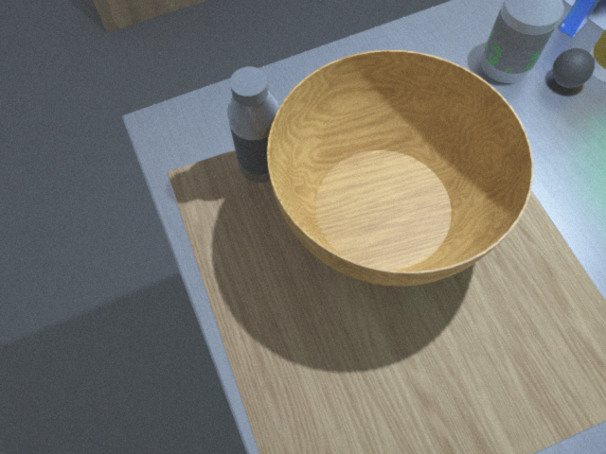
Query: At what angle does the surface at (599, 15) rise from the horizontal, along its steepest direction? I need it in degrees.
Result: 90
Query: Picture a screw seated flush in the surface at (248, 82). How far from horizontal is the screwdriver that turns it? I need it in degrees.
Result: 90
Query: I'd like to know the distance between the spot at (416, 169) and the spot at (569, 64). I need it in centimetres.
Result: 20
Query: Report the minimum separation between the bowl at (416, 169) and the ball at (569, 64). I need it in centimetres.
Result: 15
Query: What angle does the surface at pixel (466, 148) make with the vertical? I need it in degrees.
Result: 27
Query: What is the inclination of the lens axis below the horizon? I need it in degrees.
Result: 64
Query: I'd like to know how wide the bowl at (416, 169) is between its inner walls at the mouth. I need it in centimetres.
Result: 20
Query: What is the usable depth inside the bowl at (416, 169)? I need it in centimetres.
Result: 10
